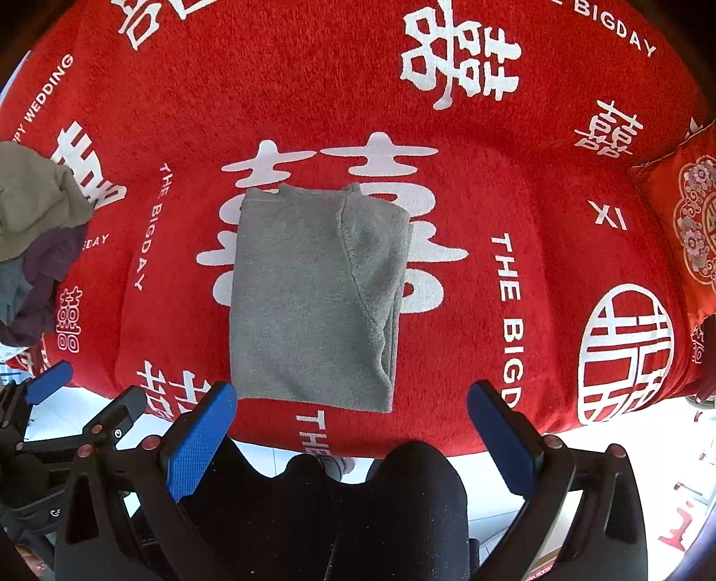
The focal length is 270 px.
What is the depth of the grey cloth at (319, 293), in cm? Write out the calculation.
Physical span ≈ 20.2 cm
Edge pixels: (232, 284), (400, 303)
Apparent span = √((400 − 232)² + (303 − 284)²) = 169 px
Depth = focal length × physical span / apparent span = 270 × 20.2 / 169 = 32.3 cm
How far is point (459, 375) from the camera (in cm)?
31.9
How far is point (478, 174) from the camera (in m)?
0.370
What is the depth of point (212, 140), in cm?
38.5
